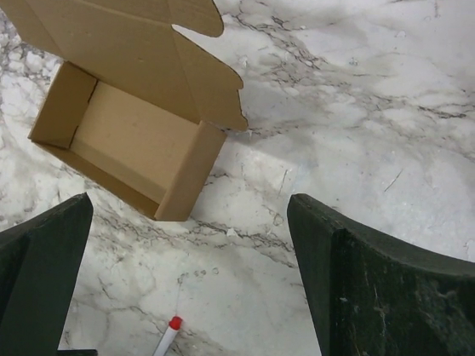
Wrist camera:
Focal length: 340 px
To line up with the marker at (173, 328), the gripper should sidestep left.
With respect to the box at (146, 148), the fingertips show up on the right side of the frame.
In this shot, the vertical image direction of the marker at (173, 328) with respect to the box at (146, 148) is down.
